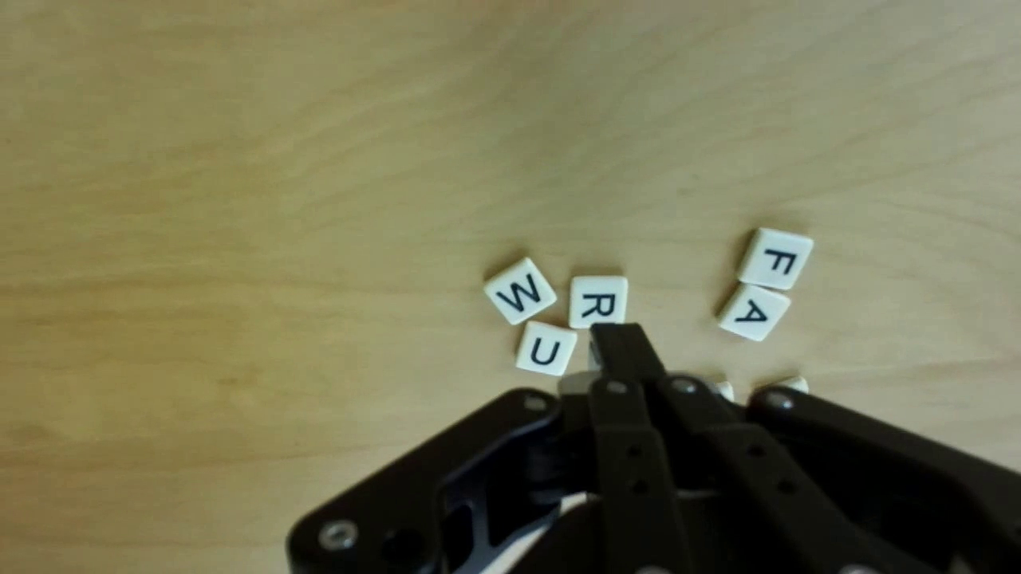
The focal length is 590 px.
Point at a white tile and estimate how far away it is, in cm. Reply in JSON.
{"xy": [519, 292], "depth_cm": 19.3}
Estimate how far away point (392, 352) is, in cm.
21.0
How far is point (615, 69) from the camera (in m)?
0.16
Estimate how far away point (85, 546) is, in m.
0.26
